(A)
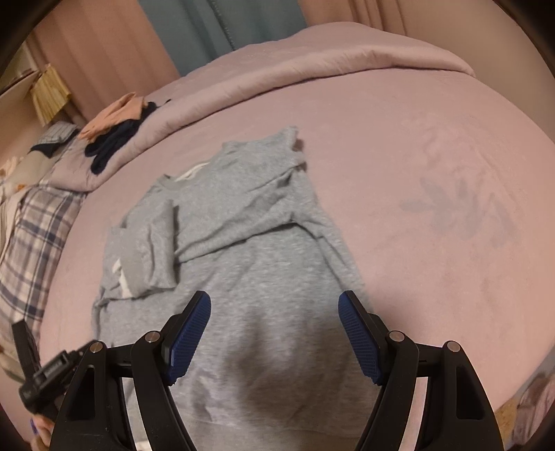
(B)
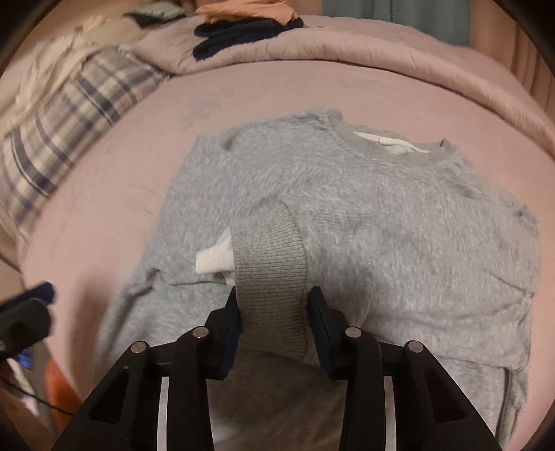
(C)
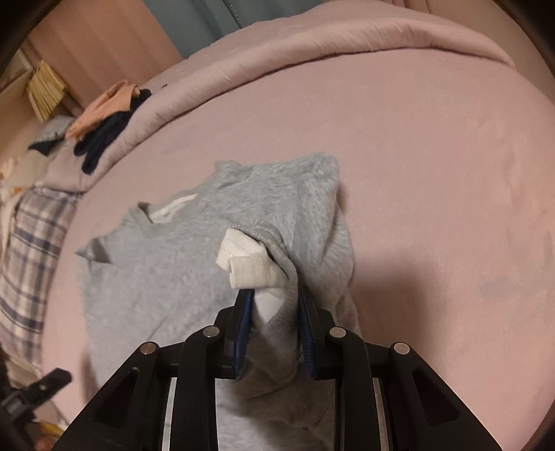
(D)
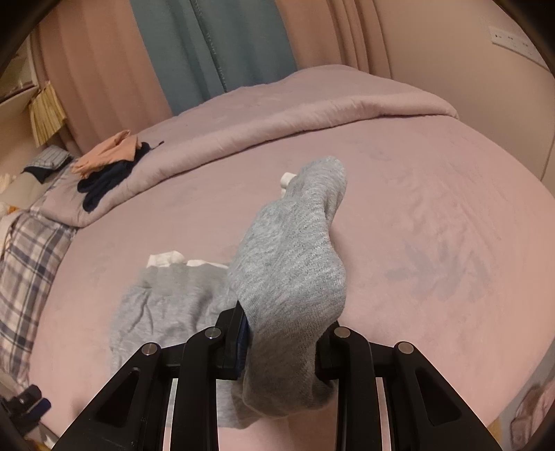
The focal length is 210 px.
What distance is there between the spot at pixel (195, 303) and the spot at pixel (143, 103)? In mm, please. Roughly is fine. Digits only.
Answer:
1429
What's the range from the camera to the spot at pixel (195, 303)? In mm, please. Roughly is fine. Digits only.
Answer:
210
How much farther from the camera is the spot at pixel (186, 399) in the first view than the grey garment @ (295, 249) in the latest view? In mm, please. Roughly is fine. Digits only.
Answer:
65
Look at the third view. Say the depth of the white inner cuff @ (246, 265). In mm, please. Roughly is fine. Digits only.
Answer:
110
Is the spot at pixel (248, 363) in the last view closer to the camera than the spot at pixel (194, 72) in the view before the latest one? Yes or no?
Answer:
Yes.
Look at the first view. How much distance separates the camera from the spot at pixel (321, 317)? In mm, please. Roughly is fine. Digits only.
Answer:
164
